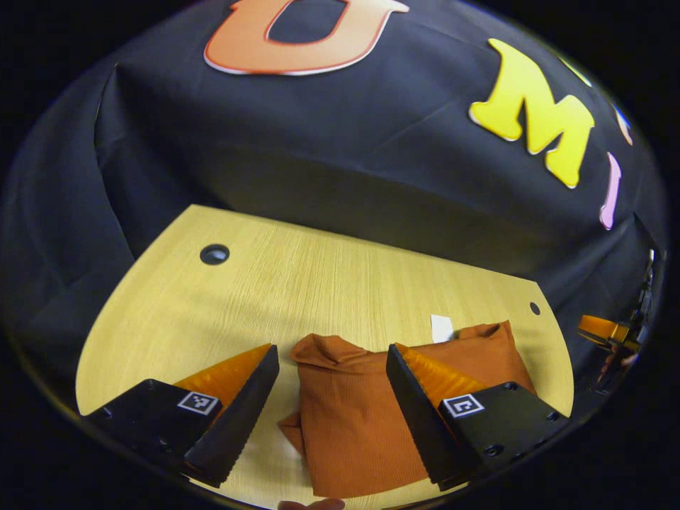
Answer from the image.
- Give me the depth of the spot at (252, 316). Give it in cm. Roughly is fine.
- About 29 centimetres
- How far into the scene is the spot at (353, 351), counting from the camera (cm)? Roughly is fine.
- About 27 centimetres
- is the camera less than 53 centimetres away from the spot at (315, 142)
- Yep
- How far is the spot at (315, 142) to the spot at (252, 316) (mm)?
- About 323 millimetres
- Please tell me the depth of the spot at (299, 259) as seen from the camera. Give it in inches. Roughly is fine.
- About 16 inches
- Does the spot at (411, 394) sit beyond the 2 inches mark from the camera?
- Yep
